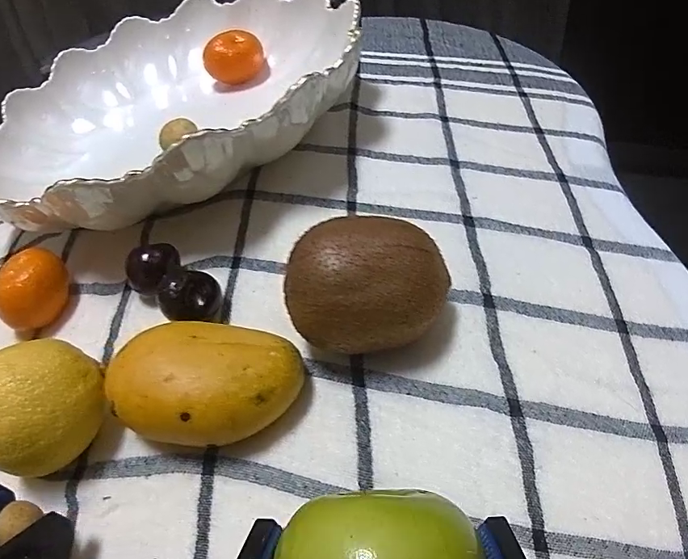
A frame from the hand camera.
How far off is the spot at pixel column 205, row 424 from the spot at pixel column 292, row 464, in m? No need to be exact.
0.04 m
distance from camera to the spot at pixel column 189, row 403, in m? No need to be exact.
0.16 m
How far does the camera sit from the spot at pixel column 664, row 108, in m? No need to be exact.
0.70 m
Is the spot at pixel column 292, row 464 less than 0.087 m away from where the picture was taken? (Y/N)
N
